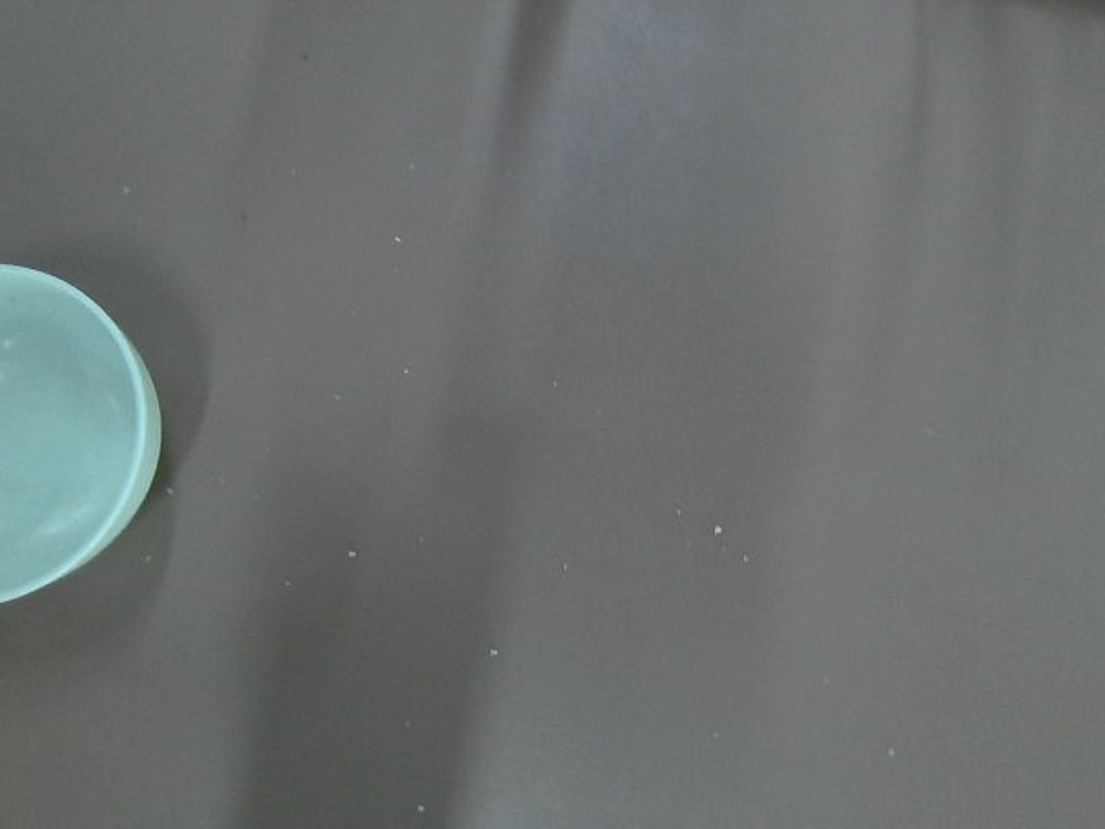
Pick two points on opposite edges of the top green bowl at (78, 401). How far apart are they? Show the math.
Physical size ~ 10.8 cm
Opposite edges: (80, 292), (80, 565)
Size in the image = 565 - 292 = 273 px
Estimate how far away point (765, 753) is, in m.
0.351
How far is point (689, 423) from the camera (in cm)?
37.3
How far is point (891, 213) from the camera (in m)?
0.390
